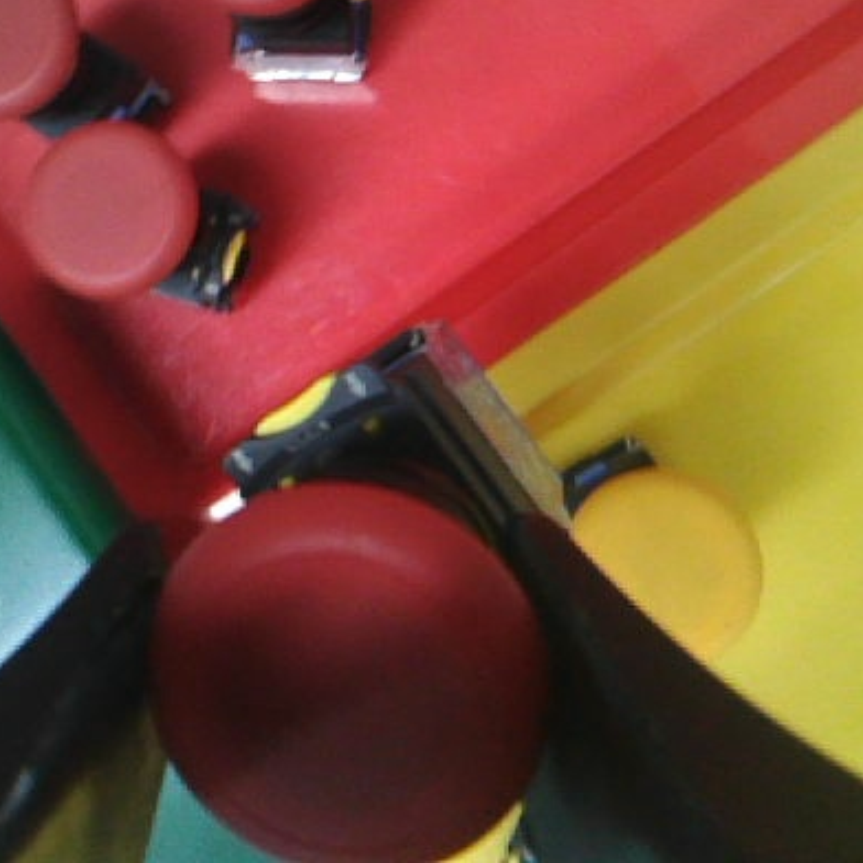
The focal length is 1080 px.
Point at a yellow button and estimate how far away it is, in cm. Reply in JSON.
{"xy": [676, 549], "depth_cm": 21.2}
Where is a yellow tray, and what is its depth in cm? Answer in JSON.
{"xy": [824, 355], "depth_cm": 28.3}
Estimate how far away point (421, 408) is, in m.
0.113
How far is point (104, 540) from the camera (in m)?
0.237
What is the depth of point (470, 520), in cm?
11.1
